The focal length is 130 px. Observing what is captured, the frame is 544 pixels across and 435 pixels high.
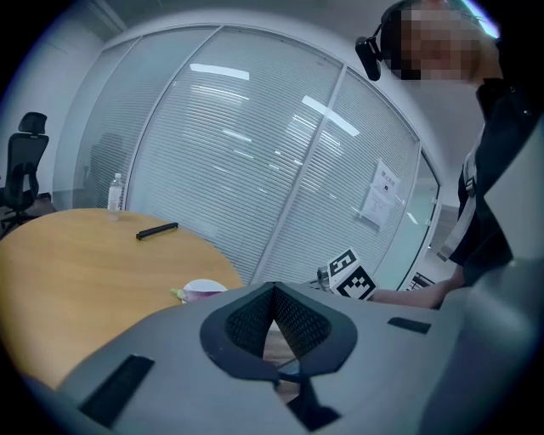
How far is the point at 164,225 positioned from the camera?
0.553m

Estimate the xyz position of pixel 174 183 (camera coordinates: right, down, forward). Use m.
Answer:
(-0.593, -0.206, 0.654)

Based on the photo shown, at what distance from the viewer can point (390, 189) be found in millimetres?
822

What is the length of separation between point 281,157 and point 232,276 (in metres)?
0.671

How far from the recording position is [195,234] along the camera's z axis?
2.275 feet

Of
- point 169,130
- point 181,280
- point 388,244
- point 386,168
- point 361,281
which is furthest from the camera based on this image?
point 388,244

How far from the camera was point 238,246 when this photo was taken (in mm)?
784

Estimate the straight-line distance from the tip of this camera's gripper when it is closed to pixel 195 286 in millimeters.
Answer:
397

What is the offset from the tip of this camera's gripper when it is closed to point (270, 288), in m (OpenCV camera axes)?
(-0.010, 0.007, -0.008)

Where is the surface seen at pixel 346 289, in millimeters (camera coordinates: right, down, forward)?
(111, 108, 165)

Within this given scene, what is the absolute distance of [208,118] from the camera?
0.597 meters

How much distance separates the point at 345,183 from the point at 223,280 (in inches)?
34.92

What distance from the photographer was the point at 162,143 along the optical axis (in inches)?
23.06

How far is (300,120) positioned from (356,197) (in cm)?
63.2

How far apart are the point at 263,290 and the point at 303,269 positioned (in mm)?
862

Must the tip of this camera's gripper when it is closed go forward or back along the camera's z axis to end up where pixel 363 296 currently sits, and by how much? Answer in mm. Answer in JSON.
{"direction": "forward", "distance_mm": 49}

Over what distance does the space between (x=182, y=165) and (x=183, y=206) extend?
25.1 cm

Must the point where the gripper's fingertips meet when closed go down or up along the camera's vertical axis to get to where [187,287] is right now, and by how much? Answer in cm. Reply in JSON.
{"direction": "down", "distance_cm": 16.6}

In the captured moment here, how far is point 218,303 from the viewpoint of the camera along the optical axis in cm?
7.0

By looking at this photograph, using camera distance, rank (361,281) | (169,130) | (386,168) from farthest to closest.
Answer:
(386,168), (169,130), (361,281)

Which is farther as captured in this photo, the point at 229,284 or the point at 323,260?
the point at 323,260

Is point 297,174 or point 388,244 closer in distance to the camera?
point 297,174

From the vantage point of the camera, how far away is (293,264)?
851 mm

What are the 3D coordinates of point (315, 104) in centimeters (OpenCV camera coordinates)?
(27.7, -73.7, 64.5)

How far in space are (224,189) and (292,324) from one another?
73.0 cm

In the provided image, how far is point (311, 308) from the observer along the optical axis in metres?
0.068
